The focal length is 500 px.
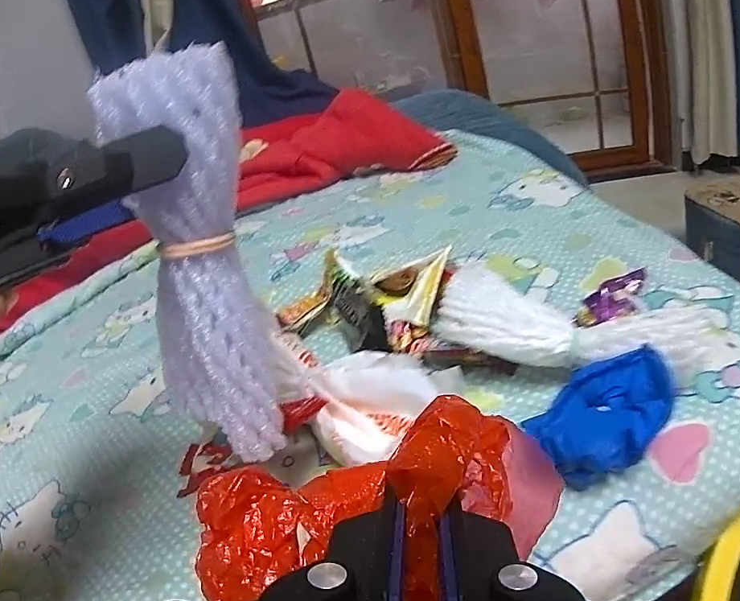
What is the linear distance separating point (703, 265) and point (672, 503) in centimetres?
21.3

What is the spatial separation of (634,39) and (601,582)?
2.219 meters

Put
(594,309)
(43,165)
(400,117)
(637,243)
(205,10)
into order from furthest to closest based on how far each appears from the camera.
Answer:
(205,10), (400,117), (637,243), (594,309), (43,165)

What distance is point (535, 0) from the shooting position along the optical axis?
5.413ft

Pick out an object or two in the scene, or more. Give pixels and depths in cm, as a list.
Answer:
- blue glove [610, 417]: 18.5 cm
- red plastic bag [296, 530]: 12.7 cm

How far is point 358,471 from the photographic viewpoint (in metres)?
0.139

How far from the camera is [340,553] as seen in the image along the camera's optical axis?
3.25 inches

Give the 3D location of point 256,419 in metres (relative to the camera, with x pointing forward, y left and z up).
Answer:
(0.170, 0.041, -0.042)

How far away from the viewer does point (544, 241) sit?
1.292 ft

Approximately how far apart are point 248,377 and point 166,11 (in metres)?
1.422

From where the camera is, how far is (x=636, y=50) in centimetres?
170.8

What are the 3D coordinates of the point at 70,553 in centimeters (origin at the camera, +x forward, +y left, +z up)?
(23.7, 19.3, -14.8)

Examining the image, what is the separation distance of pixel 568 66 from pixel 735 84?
28.08 inches

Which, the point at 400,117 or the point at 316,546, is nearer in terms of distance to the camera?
the point at 316,546

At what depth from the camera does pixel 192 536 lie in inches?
8.96

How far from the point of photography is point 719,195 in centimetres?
105.8

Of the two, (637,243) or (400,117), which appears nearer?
(637,243)

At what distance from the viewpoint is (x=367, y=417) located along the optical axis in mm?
213
